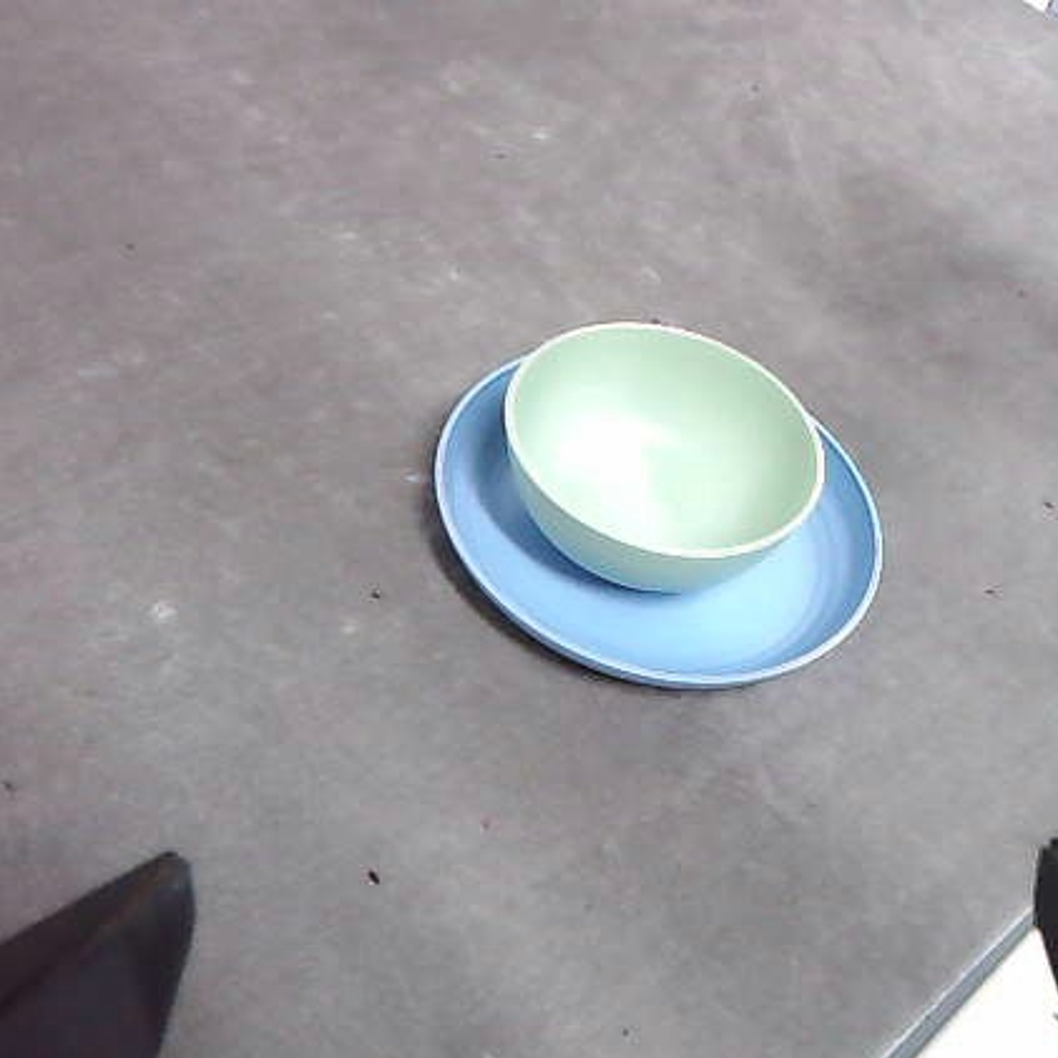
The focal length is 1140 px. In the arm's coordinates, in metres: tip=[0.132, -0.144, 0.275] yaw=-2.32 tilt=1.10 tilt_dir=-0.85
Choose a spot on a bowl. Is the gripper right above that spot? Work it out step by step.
Bowl: at (664, 453)
Where the gripper would land: below the picture
Gap right in the picture ≈ 0.065 m
Gap up in the picture ≈ 0.346 m
Picture right, in the arm's axes = (cos(yaw), sin(yaw)) = (cos(-2.32), sin(-2.32)) = (-0.681, -0.732)
Picture up, in the arm's axes = (-sin(yaw), cos(yaw)) = (0.732, -0.681)
Move = gap right · picture right + gap up · picture up = 0.065 · (-0.681, -0.732) + 0.346 · (0.732, -0.681) = (0.209, -0.283) m
Goal = tip + move = (0.132, -0.144) + (0.209, -0.283) = (0.341, -0.427) m
Distance to move = √(0.209² + (-0.283)²) = 0.352 m
Lined up (within 0.02 m)? 0.352 ≥ 0.02, so no
